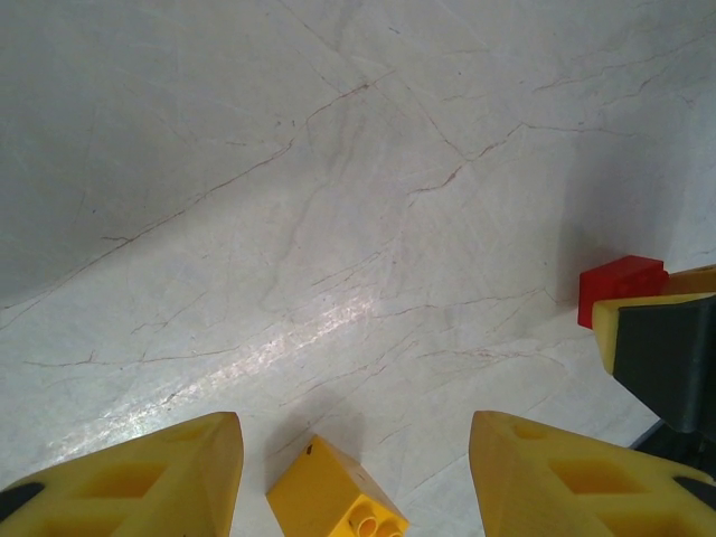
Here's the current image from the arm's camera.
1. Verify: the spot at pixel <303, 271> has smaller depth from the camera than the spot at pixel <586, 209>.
yes
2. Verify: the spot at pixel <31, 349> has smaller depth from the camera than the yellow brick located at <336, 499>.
yes
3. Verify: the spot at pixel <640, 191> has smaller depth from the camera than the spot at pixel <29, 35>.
no
